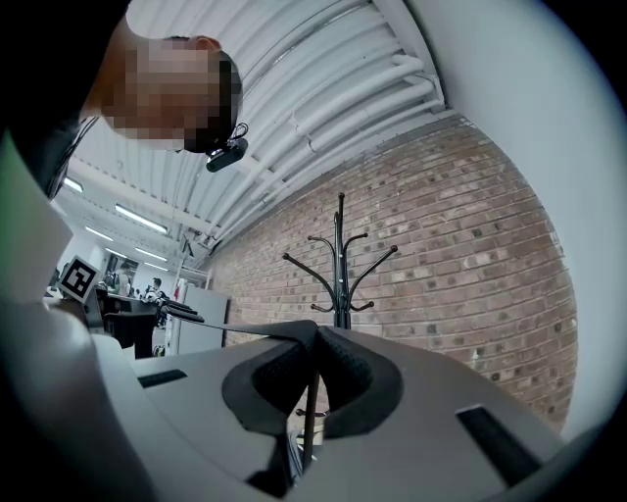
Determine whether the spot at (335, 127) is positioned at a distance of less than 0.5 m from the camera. Nope.
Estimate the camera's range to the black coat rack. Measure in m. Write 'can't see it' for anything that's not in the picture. 0.49
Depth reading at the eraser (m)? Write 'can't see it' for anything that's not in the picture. can't see it
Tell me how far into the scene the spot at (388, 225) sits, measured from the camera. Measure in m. 0.73
